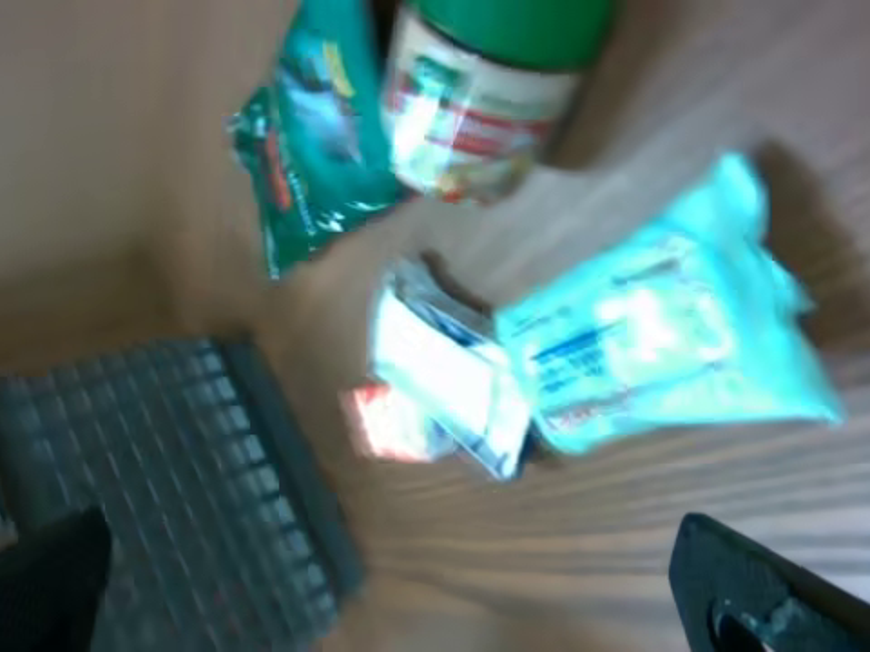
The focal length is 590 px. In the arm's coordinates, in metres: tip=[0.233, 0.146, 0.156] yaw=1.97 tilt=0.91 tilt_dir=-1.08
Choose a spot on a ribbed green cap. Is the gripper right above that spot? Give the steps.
Ribbed green cap: at (542, 35)
Where the gripper would land: (779, 296)
Error right in the image: about -0.090 m
Error up in the image: about 0.068 m
Image right, in the arm's axes = (cos(yaw), sin(yaw)) = (cos(1.97), sin(1.97)) = (-0.389, 0.921)
Image up, in the arm's axes = (-sin(yaw), cos(yaw)) = (-0.921, -0.389)
Move = error right * image right + error up * image up = -0.090 * (-0.389, 0.921) + 0.068 * (-0.921, -0.389) = (-0.028, -0.109) m
New position = tip + move = (0.233, 0.146) + (-0.028, -0.109) = (0.205, 0.037) m
Length of the move = sqrt((-0.028)^2 + (-0.109)^2) = 0.113 m
Lined up (within 0.02 m)? 0.113 >= 0.02, so no
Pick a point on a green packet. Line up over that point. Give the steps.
Green packet: at (658, 343)
Where the gripper would land: (779, 296)
Error right in the image: about -0.028 m
Error up in the image: about -0.025 m
Image right, in the arm's axes = (cos(yaw), sin(yaw)) = (cos(1.97), sin(1.97)) = (-0.389, 0.921)
Image up, in the arm's axes = (-sin(yaw), cos(yaw)) = (-0.921, -0.389)
Move = error right * image right + error up * image up = -0.028 * (-0.389, 0.921) + (-0.025) * (-0.921, -0.389) = (0.034, -0.016) m
New position = tip + move = (0.233, 0.146) + (0.034, -0.016) = (0.267, 0.130) m
Length of the move = sqrt(0.034^2 + (-0.016)^2) = 0.038 m
Lined up before the move (within 0.02 m)? 0.038 >= 0.02, so no
